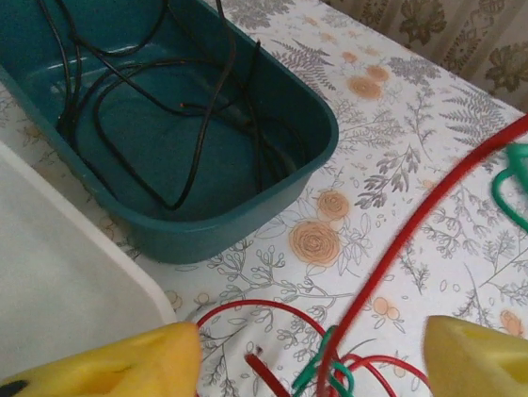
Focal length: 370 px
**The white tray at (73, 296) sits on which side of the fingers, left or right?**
left

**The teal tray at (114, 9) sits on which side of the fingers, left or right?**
left

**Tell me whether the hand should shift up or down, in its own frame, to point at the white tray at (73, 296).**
down

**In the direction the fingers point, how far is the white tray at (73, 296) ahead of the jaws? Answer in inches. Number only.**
3.6

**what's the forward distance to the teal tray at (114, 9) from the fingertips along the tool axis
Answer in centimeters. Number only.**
27.7

